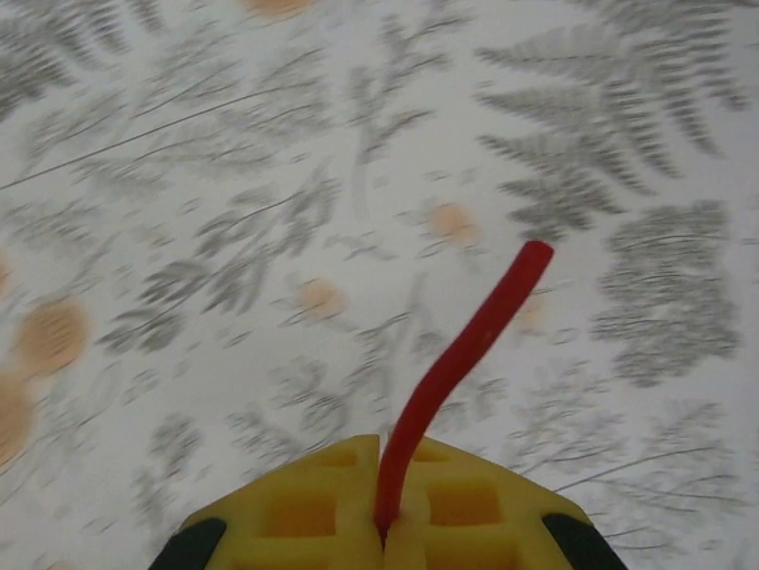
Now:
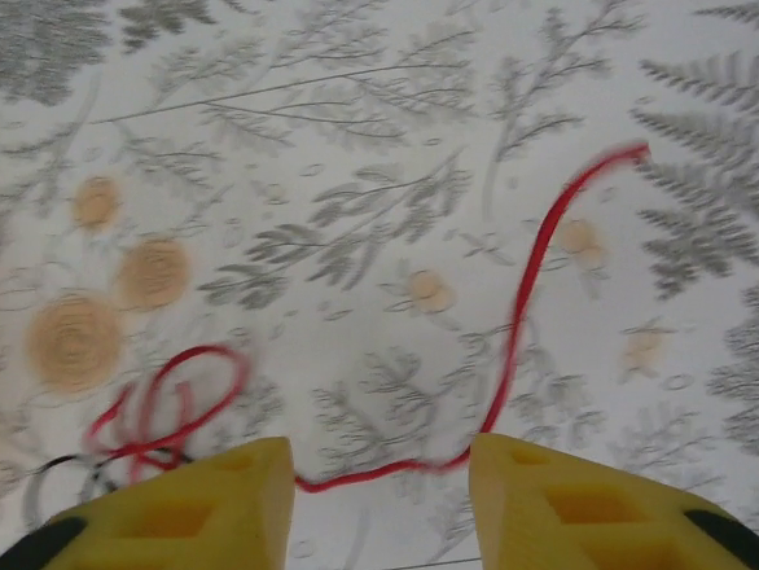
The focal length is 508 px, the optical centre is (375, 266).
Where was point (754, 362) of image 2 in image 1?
[627, 302]
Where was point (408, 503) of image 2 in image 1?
hidden
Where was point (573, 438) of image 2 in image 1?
[479, 409]
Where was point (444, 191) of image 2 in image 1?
[318, 201]
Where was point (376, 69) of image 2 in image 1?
[234, 100]
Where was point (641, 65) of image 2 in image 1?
[476, 53]
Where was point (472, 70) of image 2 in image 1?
[323, 85]
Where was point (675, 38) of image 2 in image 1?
[502, 23]
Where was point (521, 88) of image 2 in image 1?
[372, 93]
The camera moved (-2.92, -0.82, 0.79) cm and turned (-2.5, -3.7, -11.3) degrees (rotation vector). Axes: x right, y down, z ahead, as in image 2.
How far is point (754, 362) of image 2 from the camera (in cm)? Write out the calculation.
Match in image 1: (627, 302)
Lens distortion: small
With the camera's turn undone = (627, 302) rotated by (2.5, 3.7, 11.3) degrees = (658, 334)
Parallax in x = 658 - 754 = -96 px
Pixels from centre = 658 - 375 = 283 px
Depth = (focal length * move right - pixels from centre * move ahead) / parallax = (508 * (-2.92) - 283 * 0.79) / (-96) = (-1483.36 - 223.57) / (-96) = -1706.93 / (-96) = 17.8 cm
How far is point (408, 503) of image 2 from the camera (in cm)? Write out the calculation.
Match in image 1: hidden, so can't triangulate
Estimated depth ~ 17.5 cm
